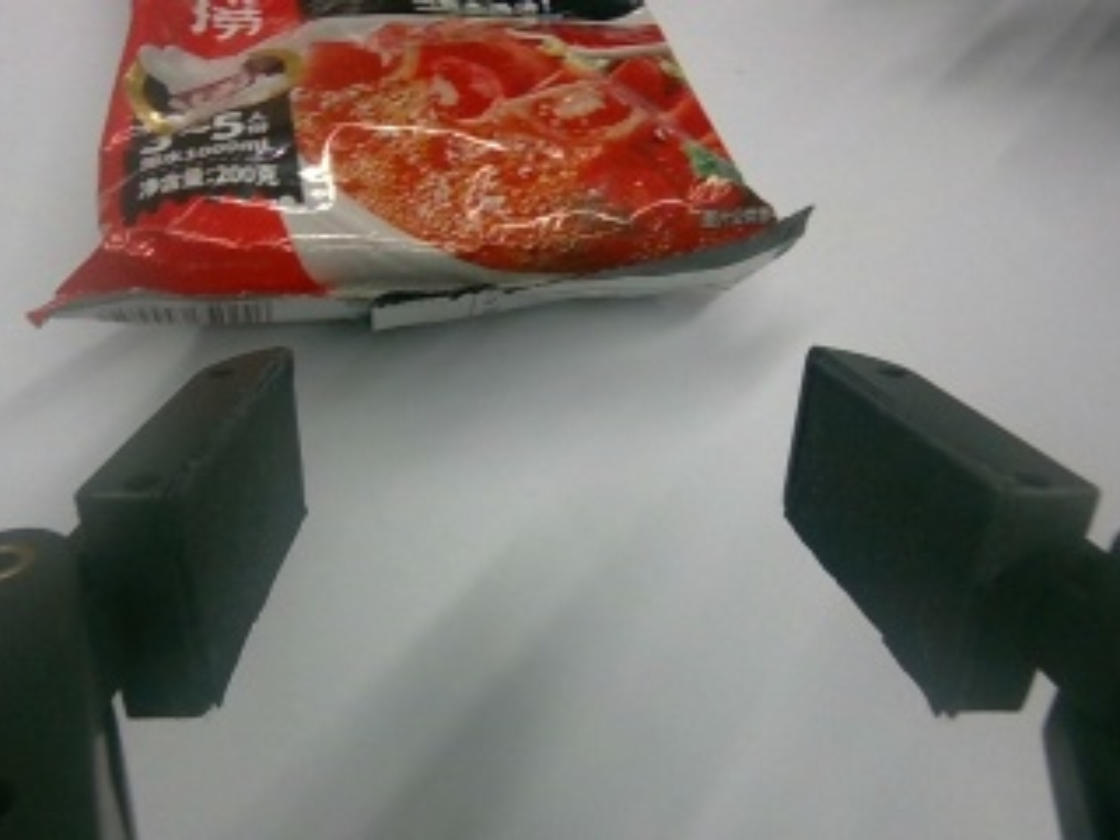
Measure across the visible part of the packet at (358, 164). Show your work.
True size: about 12.9 cm
Edge pixels: (103, 164), (733, 164)
Apparent size = 733 - 103 = 630 px
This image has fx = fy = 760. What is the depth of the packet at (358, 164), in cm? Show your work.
Distance = focal length * true size / apparent size = 760 * 12.9 / 630 = 15.6 cm
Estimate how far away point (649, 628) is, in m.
0.14
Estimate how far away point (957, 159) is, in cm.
24.3
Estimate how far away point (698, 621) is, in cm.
14.4
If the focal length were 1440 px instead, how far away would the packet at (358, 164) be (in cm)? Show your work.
Distance = focal length * true size / apparent size = 1440 * 12.9 / 630 = 29.5 cm
